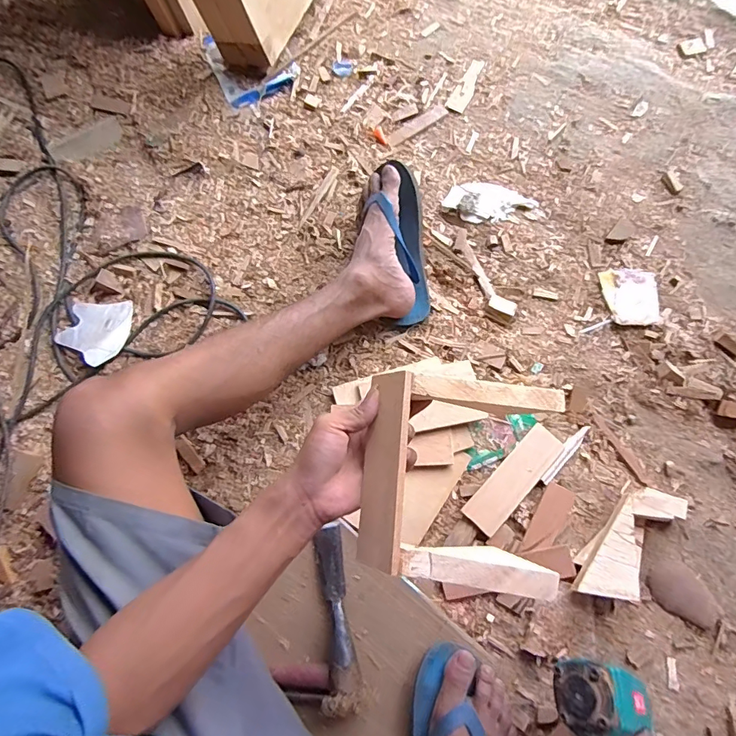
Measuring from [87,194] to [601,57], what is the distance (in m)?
0.976

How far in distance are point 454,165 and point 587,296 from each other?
1.079 ft

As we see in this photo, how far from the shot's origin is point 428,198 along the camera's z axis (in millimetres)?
773

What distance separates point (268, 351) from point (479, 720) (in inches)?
18.28

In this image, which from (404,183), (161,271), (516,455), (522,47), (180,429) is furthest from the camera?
(522,47)

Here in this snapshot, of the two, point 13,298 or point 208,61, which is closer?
point 13,298

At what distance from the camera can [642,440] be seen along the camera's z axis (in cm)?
63.8

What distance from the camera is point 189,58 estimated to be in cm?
89.5

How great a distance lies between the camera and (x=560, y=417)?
25.46 inches

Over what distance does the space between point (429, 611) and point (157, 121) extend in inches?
37.87

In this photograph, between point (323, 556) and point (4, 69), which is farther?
point (4, 69)

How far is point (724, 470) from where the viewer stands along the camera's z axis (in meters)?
0.621

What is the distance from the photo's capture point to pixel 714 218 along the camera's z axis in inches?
29.11

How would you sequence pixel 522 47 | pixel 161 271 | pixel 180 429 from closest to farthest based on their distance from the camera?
pixel 180 429 < pixel 161 271 < pixel 522 47

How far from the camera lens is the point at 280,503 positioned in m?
0.373

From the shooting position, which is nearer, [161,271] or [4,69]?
[161,271]

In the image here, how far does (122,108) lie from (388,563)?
975mm

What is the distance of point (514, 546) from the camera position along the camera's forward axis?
57.8 cm

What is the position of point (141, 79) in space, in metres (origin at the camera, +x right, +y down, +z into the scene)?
(-0.447, -0.569, 0.883)

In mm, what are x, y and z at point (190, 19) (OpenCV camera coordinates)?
(-351, -689, 885)

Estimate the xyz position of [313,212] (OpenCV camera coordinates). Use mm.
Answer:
(-93, -267, 767)

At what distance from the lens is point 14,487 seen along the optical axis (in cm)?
66.3

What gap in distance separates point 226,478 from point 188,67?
0.811 meters
